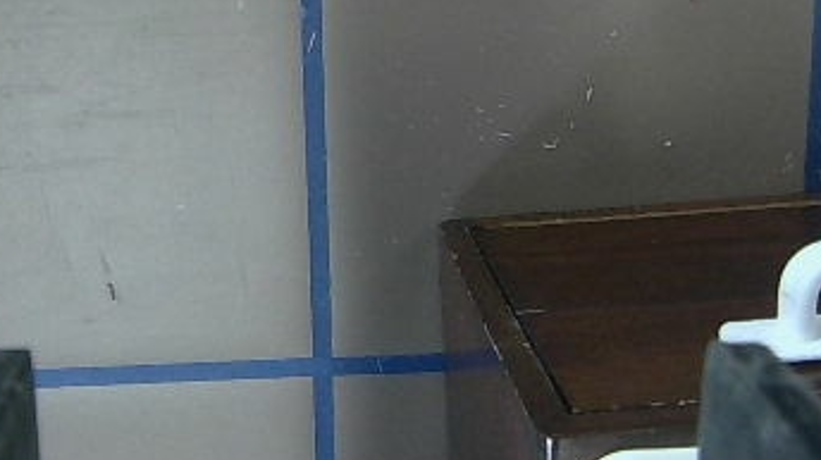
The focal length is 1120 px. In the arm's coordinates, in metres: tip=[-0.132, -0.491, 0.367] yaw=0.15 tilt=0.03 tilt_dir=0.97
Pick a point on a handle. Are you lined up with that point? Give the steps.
Handle: pixel (798, 334)
Where the gripper would land: (312, 29)
Gap right in the picture ~ 0.160 m
Gap up in the picture ~ -0.086 m
Picture right, in the arm's axes = (cos(yaw), sin(yaw)) = (cos(0.15), sin(0.15)) = (0.989, 0.149)
Picture up, in the arm's axes = (-sin(yaw), cos(yaw)) = (-0.149, 0.989)
Move = gap right * picture right + gap up * picture up = 0.160 * (0.989, 0.149) + (-0.086) * (-0.149, 0.989) = (0.171, -0.061) m
Target = tip + move = (-0.132, -0.491) + (0.171, -0.061) = (0.039, -0.552) m
Distance to move = sqrt(0.171**2 + (-0.061)**2) = 0.182 m
Lined up (within 0.02 m)? 0.182 >= 0.02, so no
